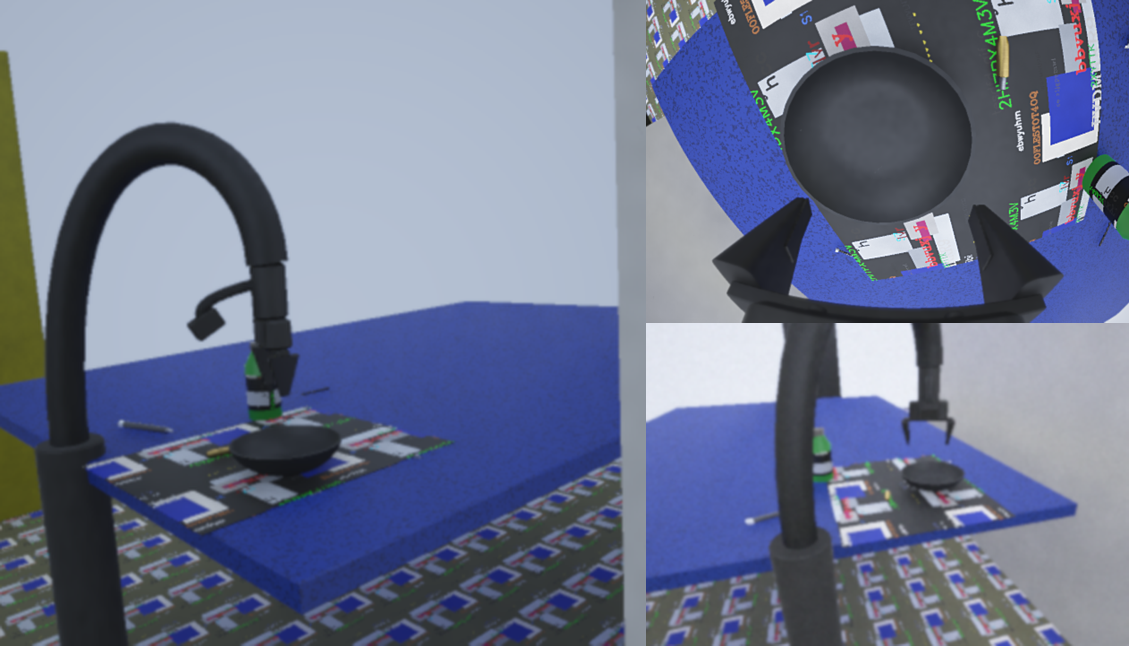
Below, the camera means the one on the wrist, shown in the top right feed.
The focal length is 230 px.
My fingers vs the drill bit at x=1105, y=234: how far apart, left to right? A rough figure will do. Say it as you would aloud. -> thirty-five centimetres right
What's the distance between the gripper's fingertips and the bowl at x=878, y=135? A rough figure will do. Say it as you would aloud. -> nine centimetres
Give me the range from the camera to the drill bit at x=1105, y=234. A rough figure will do. Say it as you would aloud. -> twenty-four centimetres
sideways and vertical correction to aim the gripper at the bottle at x=1124, y=203? A rough figure will do. Say it as you would aloud. -> twenty-two centimetres right, three centimetres down
